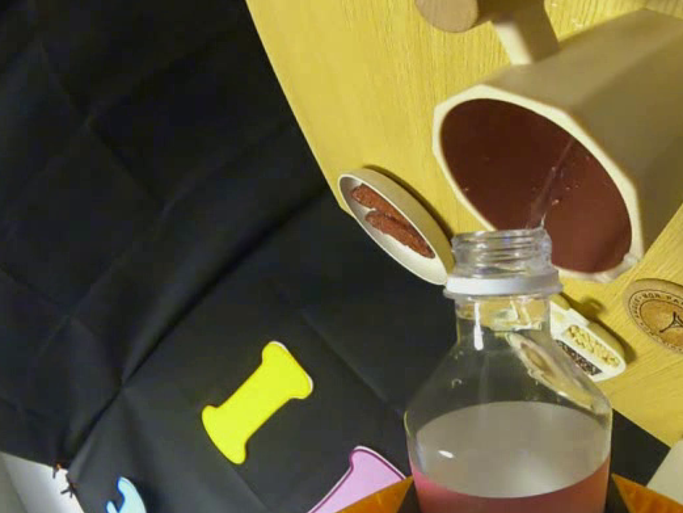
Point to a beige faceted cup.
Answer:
(589, 156)

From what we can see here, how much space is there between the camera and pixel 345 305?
90.4 centimetres

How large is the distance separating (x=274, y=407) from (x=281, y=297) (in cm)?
28.4

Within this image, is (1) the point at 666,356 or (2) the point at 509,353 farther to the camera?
(1) the point at 666,356

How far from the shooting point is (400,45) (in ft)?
1.082

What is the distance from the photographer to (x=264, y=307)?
100.5 cm

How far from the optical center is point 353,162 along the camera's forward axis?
606 millimetres

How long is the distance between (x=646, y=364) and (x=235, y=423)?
0.822m

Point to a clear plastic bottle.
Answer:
(510, 451)

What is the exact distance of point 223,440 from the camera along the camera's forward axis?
0.864m

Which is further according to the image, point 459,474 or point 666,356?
point 666,356

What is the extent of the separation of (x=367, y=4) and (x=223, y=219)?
0.845 metres

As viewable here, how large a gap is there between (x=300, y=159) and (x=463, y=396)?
106.8cm

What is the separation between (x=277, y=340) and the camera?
93.5cm

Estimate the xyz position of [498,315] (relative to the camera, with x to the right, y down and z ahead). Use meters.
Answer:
(0.039, 0.017, 0.101)

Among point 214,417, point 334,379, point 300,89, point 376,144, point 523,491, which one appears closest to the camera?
point 523,491

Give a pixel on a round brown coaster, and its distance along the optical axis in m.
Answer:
[678,319], 0.253 m

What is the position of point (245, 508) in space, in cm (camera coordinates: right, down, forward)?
(-26.4, 56.7, 75.6)

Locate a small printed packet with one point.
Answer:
(589, 344)

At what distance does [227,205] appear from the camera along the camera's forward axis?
108.3cm

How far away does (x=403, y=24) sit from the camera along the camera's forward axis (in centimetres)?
30.5
